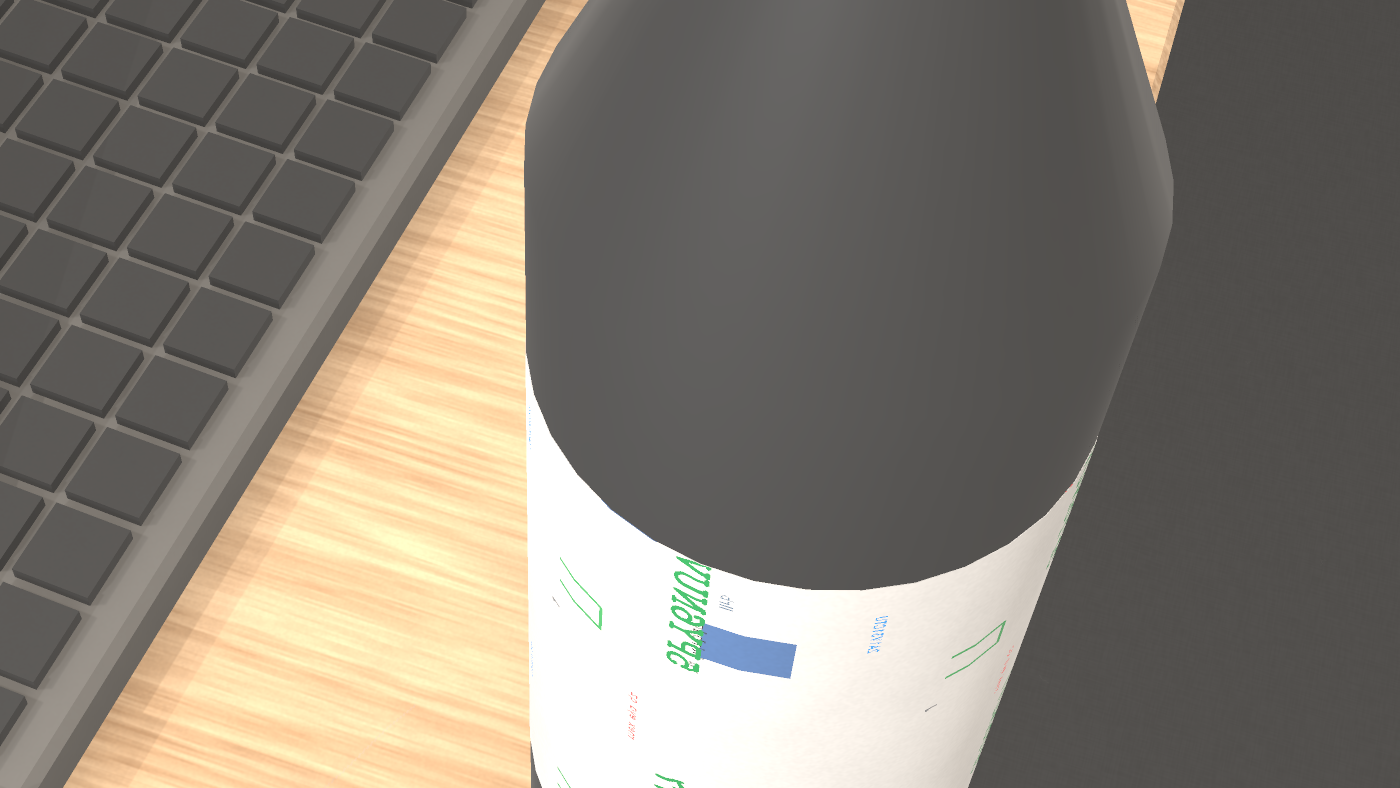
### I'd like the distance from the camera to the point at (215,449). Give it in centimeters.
It's about 43.0 centimeters away.

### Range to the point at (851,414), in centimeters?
Maybe 23.2 centimeters.

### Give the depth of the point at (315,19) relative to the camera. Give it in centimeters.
About 49.6 centimeters.

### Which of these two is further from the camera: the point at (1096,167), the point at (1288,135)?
The point at (1288,135) sits farther back.

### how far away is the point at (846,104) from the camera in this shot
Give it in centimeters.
It's about 21.4 centimeters away.

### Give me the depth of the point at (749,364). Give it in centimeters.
23.1 centimeters.

